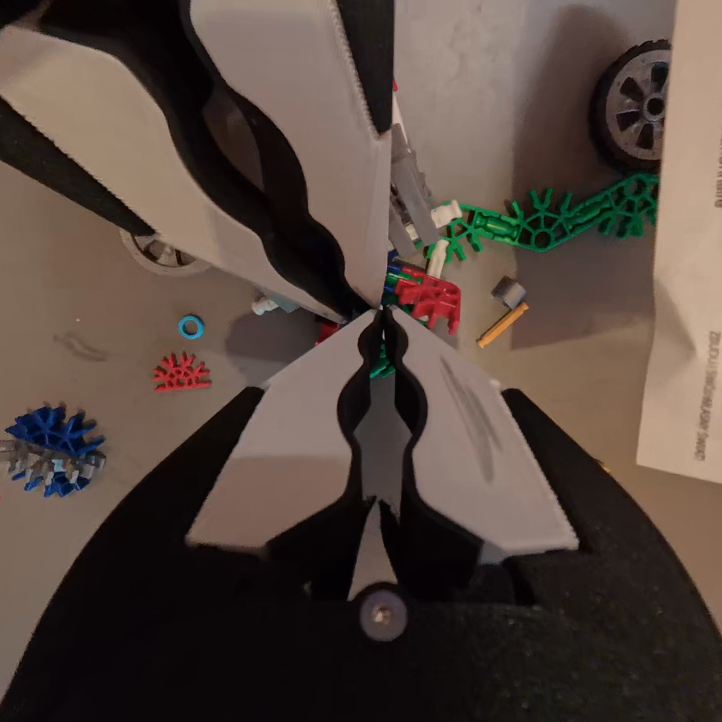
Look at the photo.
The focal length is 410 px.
[INFO] point 267,302 vs point 383,226 closest: point 383,226
[INFO] greater camera distance (point 445,528, point 683,511): point 683,511
[INFO] excess range of point 343,255 relative to point 478,470: 0.04 m
[INFO] distance camera to point 702,109: 0.07 m
[INFO] point 683,511 / point 702,109 distance: 0.18 m
